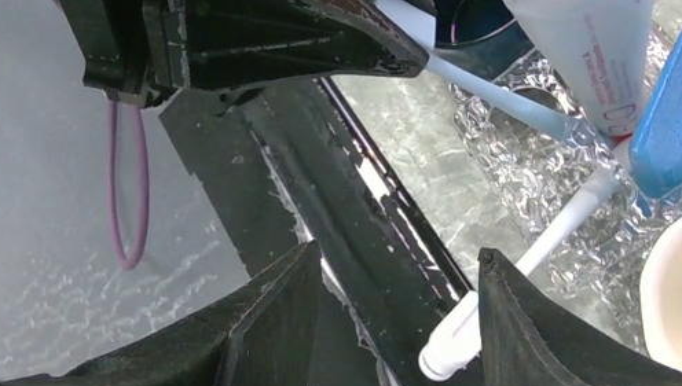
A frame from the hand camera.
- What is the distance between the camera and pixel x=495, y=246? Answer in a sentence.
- From the look of it, pixel x=495, y=246 is 34.5 cm from the camera.
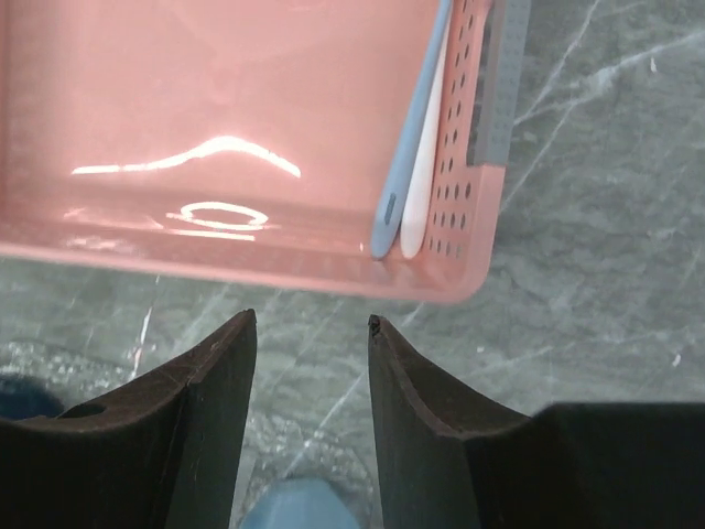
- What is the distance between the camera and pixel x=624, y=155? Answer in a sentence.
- From the look of it, pixel x=624, y=155 is 30.3 cm from the camera.
